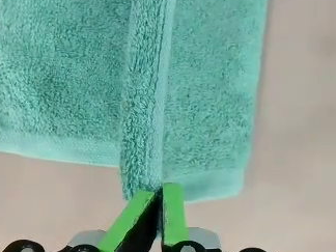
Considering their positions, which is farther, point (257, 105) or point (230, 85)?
point (257, 105)

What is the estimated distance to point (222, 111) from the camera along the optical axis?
260 mm

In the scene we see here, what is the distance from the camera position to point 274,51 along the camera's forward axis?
0.897 ft

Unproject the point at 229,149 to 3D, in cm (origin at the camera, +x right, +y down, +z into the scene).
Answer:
(4.5, 1.7, 27.0)

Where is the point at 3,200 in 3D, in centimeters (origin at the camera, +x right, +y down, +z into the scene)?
(-12.2, 5.7, 26.0)

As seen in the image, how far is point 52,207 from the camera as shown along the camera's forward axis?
26.9 centimetres

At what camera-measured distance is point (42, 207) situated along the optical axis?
0.267m

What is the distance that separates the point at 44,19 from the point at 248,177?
7.63 inches

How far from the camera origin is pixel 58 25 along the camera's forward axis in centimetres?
24.0

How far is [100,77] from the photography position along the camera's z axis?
25.3 cm

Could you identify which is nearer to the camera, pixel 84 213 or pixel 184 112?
pixel 184 112

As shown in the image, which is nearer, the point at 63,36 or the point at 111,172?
the point at 63,36

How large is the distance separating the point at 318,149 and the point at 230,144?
88 mm

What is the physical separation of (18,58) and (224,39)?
141mm

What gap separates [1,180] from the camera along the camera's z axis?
0.256m

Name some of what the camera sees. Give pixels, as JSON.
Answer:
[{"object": "towel", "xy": [135, 28]}]

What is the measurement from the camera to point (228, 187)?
284 millimetres

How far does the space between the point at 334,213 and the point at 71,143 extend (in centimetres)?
24.0
